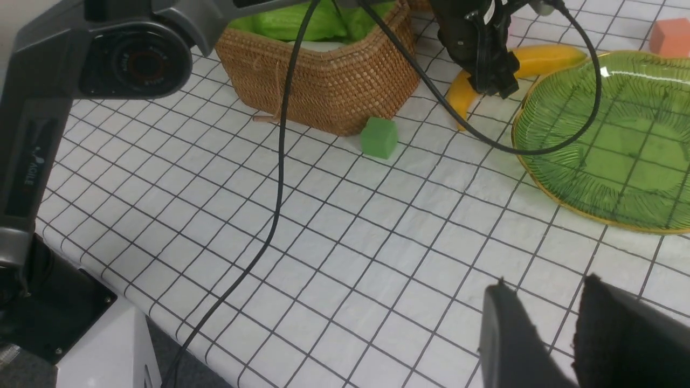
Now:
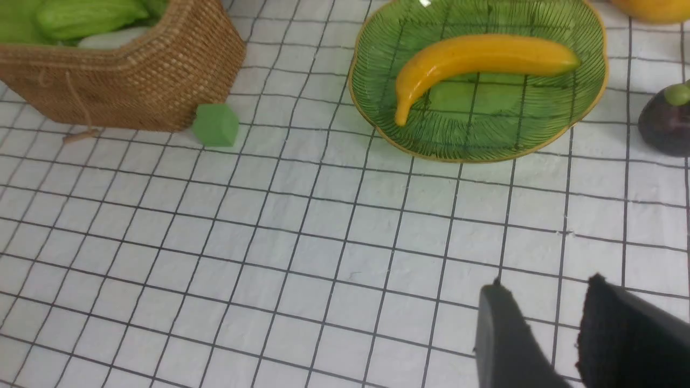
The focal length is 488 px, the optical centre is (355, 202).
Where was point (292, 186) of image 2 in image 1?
[433, 206]
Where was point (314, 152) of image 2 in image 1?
[460, 182]
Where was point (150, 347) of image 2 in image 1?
[276, 305]
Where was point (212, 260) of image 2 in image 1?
[346, 249]
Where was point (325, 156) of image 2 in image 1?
[470, 187]
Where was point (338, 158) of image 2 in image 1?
[482, 193]
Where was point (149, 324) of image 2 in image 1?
[280, 286]
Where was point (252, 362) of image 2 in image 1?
[360, 346]
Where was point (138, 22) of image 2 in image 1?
[335, 38]
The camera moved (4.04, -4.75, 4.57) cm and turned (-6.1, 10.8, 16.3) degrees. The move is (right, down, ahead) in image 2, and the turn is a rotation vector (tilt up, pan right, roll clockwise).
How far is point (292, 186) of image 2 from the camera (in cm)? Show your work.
Same point in image 1: (433, 206)
Lens distortion: small
Corrected for the turn = (433, 206) rotated by (6.1, -10.8, -16.3) degrees = (332, 146)
Parallax in x = 332 − 292 = 40 px
Pixels from centre = 332 − 355 = -23 px
Depth = (focal length × move right − pixels from centre × move ahead) ÷ parallax = (488 × 4.04 − (-23) × 4.57) ÷ 40 = (1971.52 − (-105.11)) ÷ 40 = 2076.63 ÷ 40 = 51.9 cm
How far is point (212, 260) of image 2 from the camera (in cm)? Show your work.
Same point in image 1: (346, 249)
Lens distortion: small
Corrected for the turn = (346, 249) rotated by (6.1, -10.8, -16.3) degrees = (260, 212)
Parallax in x = 260 − 212 = 48 px
Pixels from centre = 260 − 355 = -95 px
Depth = (focal length × move right − pixels from centre × move ahead) ÷ parallax = (488 × 4.04 − (-95) × 4.57) ÷ 48 = (1971.52 − (-434.15)) ÷ 48 = 2405.67 ÷ 48 = 50.1 cm
